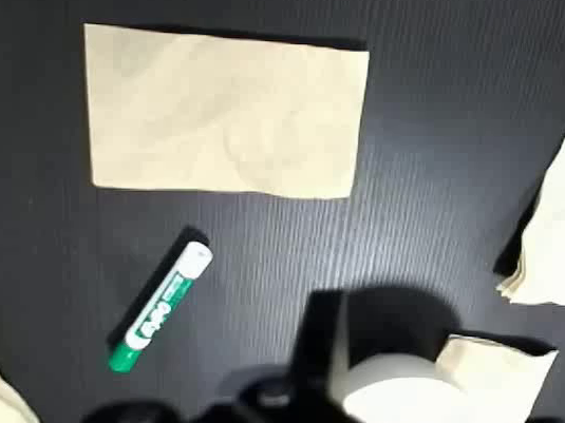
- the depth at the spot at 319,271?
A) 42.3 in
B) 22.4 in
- B
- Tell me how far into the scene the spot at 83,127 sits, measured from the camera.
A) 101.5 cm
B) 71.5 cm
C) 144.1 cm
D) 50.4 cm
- D
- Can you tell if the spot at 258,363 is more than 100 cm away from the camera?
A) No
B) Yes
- A
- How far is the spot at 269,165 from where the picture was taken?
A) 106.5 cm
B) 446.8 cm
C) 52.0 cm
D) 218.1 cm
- C
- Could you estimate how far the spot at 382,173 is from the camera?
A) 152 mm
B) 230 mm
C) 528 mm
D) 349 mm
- C
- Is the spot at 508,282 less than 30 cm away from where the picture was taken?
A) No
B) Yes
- A
